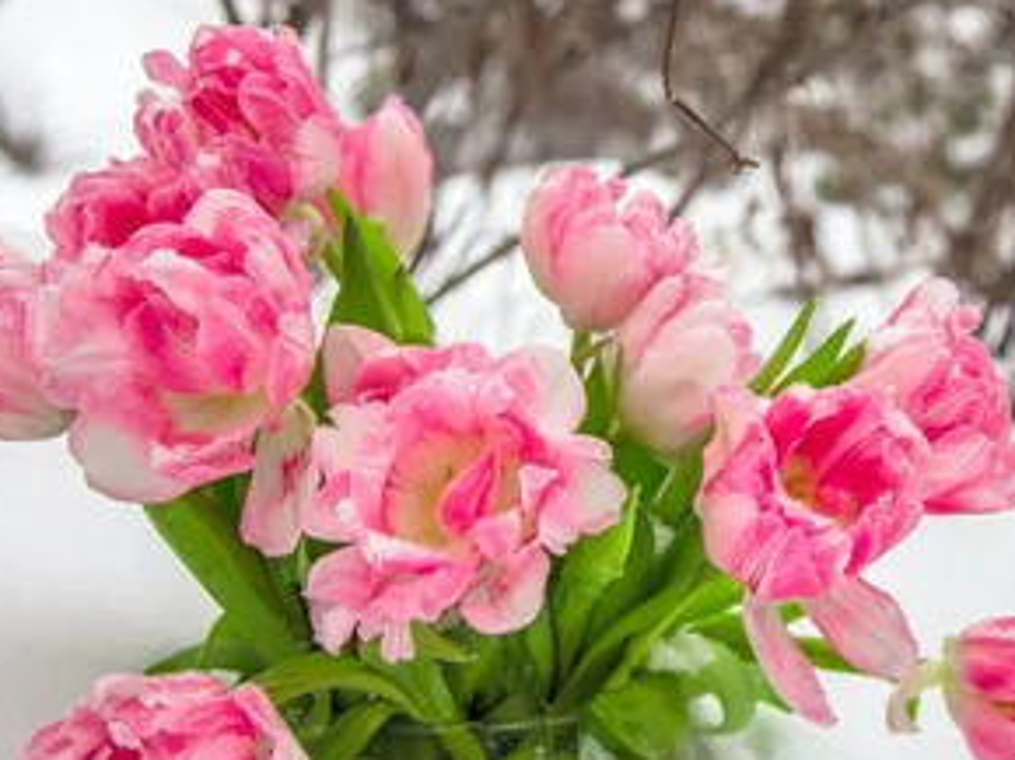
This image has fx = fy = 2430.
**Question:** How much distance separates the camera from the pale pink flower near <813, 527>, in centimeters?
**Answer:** approximately 66.8 cm

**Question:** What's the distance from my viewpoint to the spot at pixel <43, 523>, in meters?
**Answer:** approximately 0.843 m

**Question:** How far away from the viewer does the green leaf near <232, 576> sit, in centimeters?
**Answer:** approximately 73.2 cm

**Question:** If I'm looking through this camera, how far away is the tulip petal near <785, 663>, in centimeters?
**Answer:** approximately 71.8 cm

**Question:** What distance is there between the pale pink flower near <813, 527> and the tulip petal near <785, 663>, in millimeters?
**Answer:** approximately 67 mm

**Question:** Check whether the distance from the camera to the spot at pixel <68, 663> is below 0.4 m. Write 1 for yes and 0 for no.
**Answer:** 0

